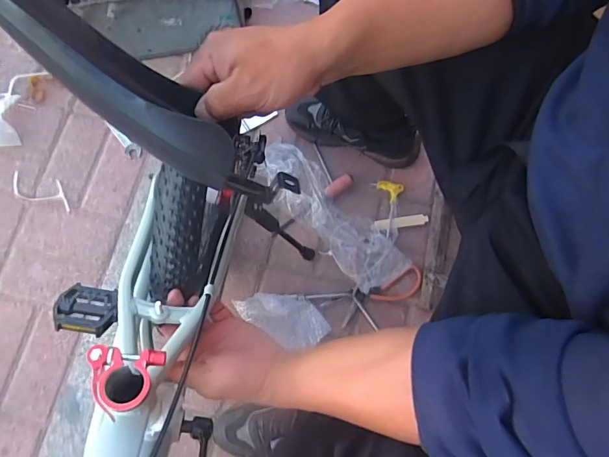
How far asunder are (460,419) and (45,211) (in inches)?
34.08

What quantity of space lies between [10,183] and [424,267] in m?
0.864

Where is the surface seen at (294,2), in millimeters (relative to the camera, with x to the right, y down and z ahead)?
(-23, -510, 962)

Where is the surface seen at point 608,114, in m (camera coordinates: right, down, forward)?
(0.231, -0.086, 0.323)

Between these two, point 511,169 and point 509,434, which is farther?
point 511,169

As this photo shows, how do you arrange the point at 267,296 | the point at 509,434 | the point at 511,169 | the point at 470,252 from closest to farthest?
1. the point at 509,434
2. the point at 511,169
3. the point at 470,252
4. the point at 267,296

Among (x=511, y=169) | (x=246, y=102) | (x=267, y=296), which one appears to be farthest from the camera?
(x=267, y=296)

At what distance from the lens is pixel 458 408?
0.321 metres

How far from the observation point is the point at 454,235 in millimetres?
842

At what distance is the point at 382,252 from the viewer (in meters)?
0.807

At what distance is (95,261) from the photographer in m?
0.832

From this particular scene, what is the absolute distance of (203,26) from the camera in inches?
34.50

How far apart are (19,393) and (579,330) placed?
0.893 m

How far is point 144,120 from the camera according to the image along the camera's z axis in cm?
30.5

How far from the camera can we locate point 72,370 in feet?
2.620

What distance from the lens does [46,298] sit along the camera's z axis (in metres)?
0.835

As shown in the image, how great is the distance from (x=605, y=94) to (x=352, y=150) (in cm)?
59.0

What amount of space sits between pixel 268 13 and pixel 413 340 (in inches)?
33.24

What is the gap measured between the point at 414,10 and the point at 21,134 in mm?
895

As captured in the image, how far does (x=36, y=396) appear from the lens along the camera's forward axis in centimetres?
77.7

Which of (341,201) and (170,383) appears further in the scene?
(341,201)

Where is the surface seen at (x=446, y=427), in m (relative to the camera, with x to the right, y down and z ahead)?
(0.109, 0.153, 0.327)

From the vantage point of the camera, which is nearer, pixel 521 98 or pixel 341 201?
pixel 521 98
